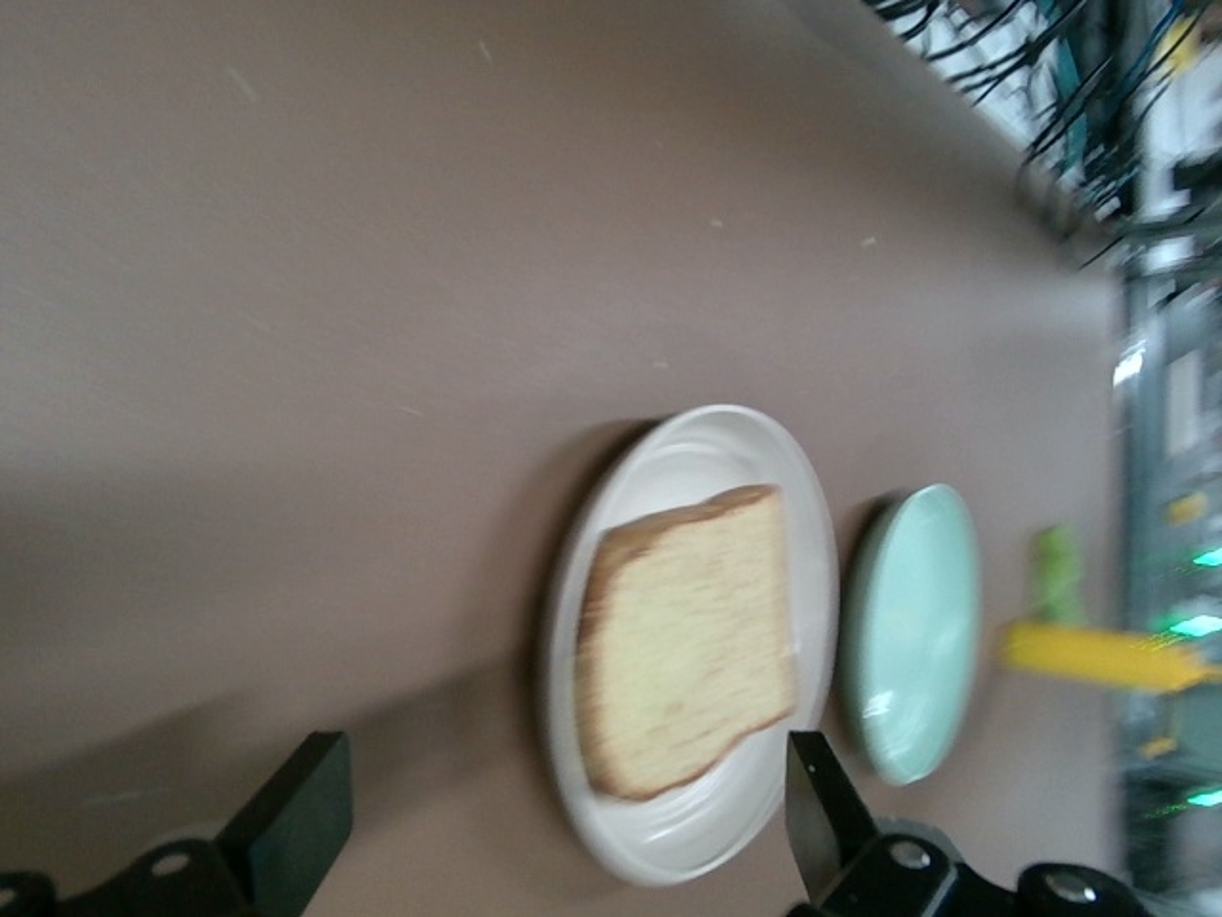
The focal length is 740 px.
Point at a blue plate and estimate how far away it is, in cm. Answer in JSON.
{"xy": [913, 587], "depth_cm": 53.7}
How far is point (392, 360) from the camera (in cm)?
22.8
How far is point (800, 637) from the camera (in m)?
0.386
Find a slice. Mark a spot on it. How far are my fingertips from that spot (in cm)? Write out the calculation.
Where the fingertips would meet: at (570, 746), depth ≈ 16.4 cm
Slice: at (684, 644), depth ≈ 30.9 cm
Forward = object depth - fingertip depth = 30.9 - 16.4 = 14.5 cm
Right of the fingertips ≈ 3.8 cm
Down from the fingertips ≈ 1.2 cm
Distance = √(forward² + right² + down²) = √(14.5² + 3.8² + 1.2²) = 15.0 cm
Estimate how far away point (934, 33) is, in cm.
54.7
